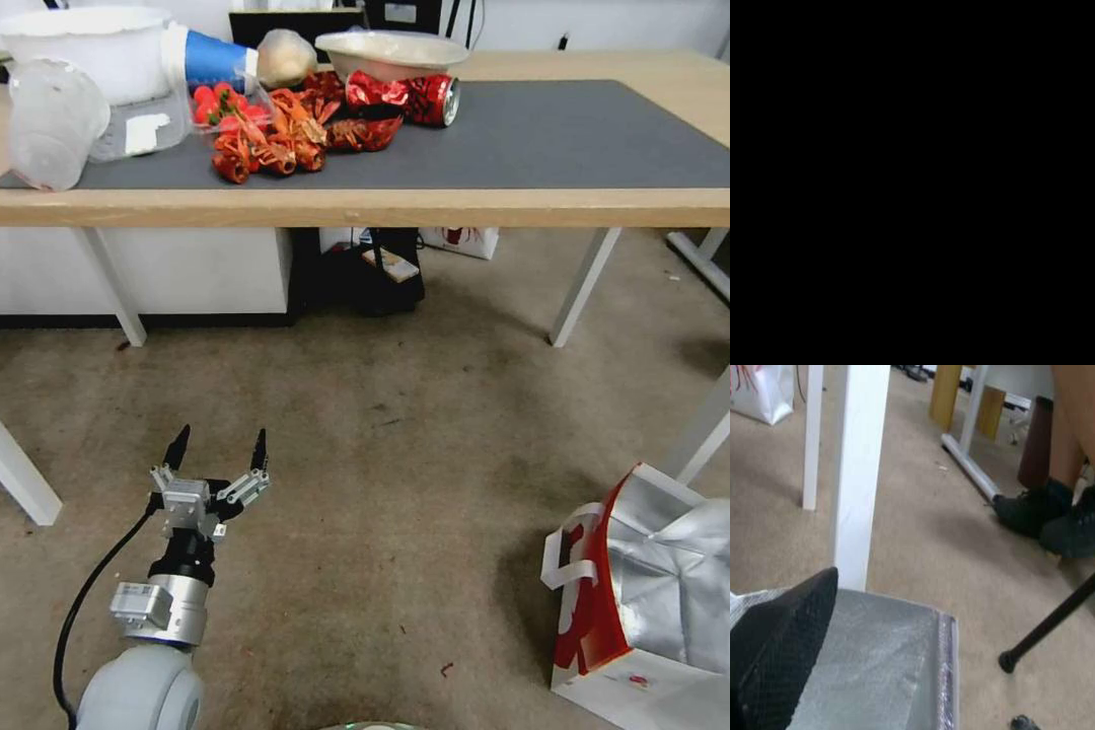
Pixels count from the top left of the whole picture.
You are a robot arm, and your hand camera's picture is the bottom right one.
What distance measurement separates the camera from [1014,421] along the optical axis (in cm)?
213.7

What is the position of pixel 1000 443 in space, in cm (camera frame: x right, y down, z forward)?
(53.5, -46.6, 187.2)

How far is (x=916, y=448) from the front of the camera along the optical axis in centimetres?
137.4

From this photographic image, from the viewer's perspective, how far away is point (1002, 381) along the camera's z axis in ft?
4.26

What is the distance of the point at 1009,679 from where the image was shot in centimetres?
52.9

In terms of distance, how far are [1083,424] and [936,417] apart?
118.4 cm

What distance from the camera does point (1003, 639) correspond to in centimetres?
59.8

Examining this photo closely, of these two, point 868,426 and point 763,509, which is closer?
point 868,426

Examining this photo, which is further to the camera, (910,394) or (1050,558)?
(910,394)

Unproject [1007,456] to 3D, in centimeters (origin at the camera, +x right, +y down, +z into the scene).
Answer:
(52.7, -37.2, 170.3)

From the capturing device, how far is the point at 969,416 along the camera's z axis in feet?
4.24

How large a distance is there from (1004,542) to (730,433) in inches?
34.18

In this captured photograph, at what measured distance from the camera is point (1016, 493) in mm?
1314

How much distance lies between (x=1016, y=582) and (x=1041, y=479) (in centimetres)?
73.7

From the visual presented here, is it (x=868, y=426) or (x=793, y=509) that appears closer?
(x=868, y=426)

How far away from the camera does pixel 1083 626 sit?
0.69 meters

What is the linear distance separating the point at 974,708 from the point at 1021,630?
0.689ft

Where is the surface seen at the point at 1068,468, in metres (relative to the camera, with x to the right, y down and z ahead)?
(0.504, -0.189, 0.979)

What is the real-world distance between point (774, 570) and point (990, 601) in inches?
17.23

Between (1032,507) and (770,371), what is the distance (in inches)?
36.59

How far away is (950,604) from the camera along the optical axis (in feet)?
2.12

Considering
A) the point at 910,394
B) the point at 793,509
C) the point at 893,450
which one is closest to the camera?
the point at 793,509

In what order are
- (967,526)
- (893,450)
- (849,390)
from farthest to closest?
(893,450), (967,526), (849,390)
